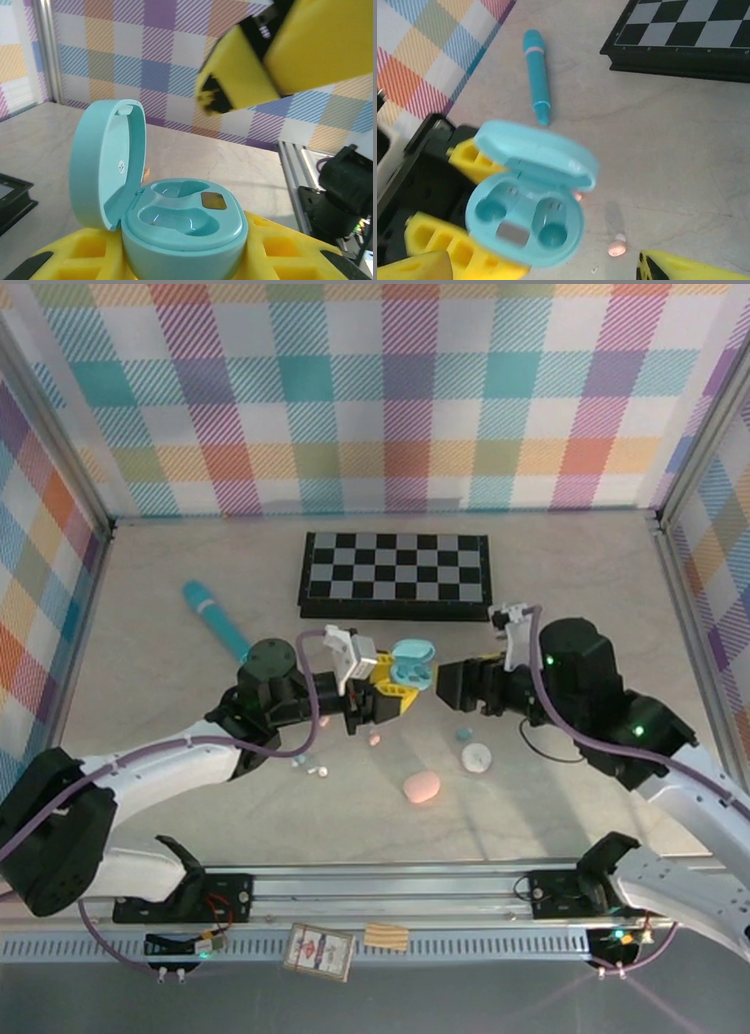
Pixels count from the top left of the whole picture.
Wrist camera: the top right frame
* **finger-to-case located at (524,214) gap:** 5.0 centimetres.
